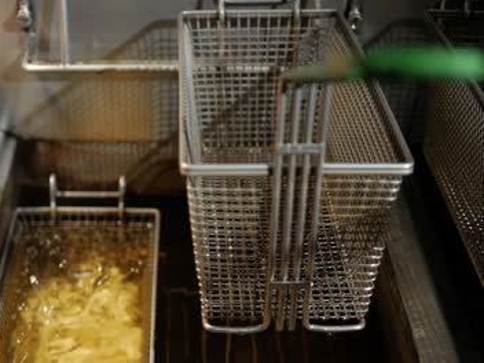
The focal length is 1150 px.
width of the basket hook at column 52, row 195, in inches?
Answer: 0.3 in
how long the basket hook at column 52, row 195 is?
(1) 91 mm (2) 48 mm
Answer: (2)
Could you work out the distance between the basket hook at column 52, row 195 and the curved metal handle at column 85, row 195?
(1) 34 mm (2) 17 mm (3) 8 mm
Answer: (1)
